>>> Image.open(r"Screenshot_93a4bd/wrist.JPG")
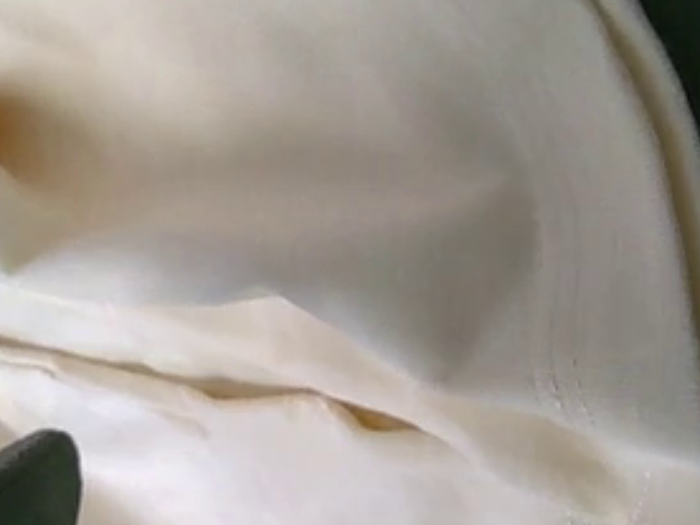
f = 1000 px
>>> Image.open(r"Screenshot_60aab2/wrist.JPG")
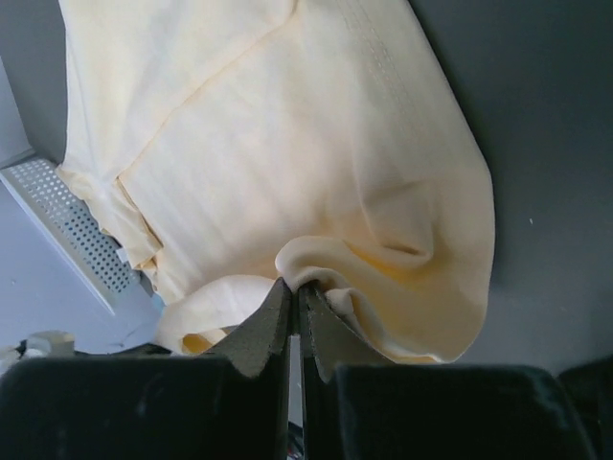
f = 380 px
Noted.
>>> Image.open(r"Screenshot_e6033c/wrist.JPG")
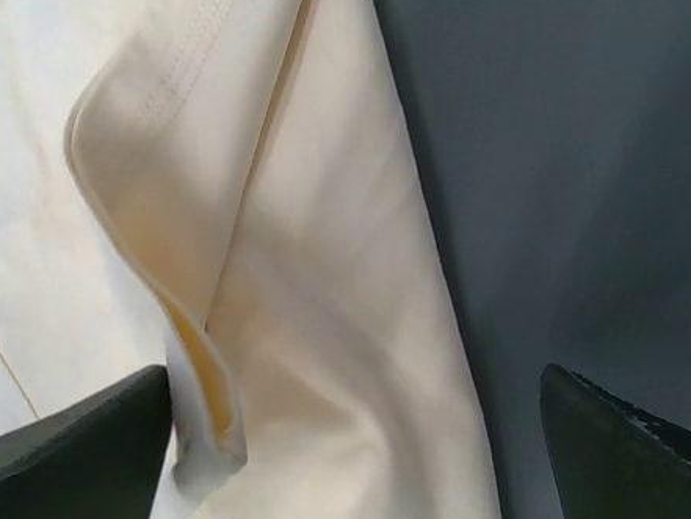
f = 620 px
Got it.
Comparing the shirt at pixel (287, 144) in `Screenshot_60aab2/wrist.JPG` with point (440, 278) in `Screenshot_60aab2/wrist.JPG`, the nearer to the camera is point (440, 278) in `Screenshot_60aab2/wrist.JPG`.
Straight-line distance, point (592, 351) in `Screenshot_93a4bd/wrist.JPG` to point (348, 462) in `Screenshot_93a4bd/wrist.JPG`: 9.1 centimetres.
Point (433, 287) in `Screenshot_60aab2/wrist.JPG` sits 15.8 centimetres from the camera.
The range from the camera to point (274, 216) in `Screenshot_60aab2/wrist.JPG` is 24.3 centimetres.
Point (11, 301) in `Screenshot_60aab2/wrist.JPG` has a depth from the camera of 80.4 centimetres.
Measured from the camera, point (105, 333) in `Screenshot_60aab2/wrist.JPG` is 88.5 centimetres away.
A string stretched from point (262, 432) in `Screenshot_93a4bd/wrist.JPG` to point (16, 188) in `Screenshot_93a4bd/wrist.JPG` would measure 7.5 centimetres.
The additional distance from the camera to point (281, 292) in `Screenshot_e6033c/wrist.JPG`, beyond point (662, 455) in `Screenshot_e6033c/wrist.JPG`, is 8.0 centimetres.
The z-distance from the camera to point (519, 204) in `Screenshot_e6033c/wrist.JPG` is 15.2 centimetres.
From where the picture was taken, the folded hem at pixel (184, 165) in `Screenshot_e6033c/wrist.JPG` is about 16.9 centimetres away.
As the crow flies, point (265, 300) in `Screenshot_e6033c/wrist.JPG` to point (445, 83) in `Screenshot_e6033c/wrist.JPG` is 7.4 centimetres.
